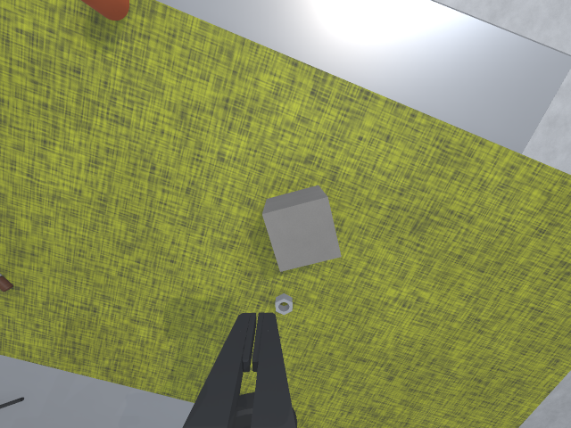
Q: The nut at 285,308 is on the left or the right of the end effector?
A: That's right.
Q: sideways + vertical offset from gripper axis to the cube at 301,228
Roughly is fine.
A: Slide 0.02 m to the right and 0.01 m up.
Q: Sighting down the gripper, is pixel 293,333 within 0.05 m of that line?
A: nope
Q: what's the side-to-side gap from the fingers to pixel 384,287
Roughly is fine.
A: 0.11 m to the right or so.
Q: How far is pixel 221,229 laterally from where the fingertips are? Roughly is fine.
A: From here, 0.04 m to the left.
